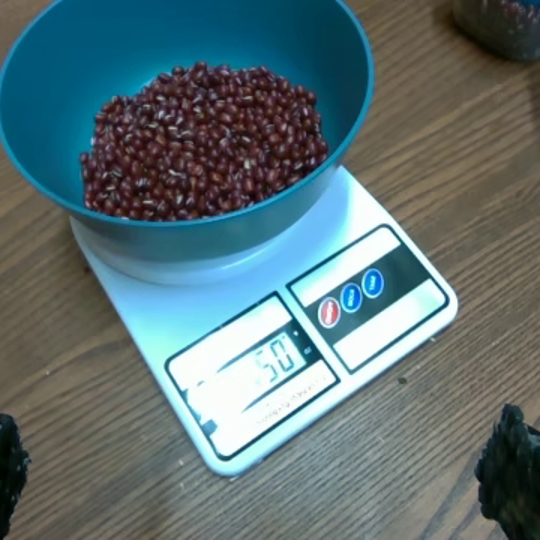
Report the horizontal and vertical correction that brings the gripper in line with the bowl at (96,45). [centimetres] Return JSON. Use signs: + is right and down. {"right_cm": -8.9, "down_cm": -6.7}
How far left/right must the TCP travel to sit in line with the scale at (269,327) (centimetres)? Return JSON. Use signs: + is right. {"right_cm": 0.4}
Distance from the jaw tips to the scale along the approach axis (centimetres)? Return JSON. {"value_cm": 13.8}
